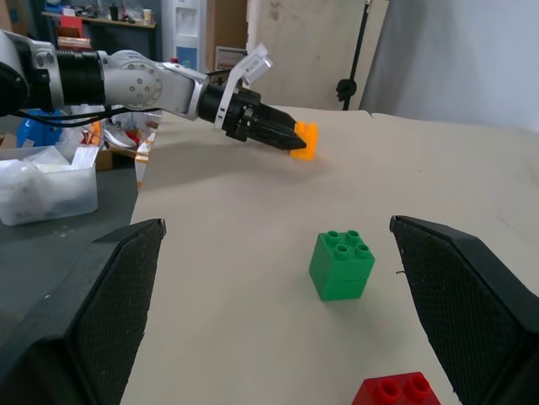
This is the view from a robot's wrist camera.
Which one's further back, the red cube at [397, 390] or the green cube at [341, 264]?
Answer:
green cube
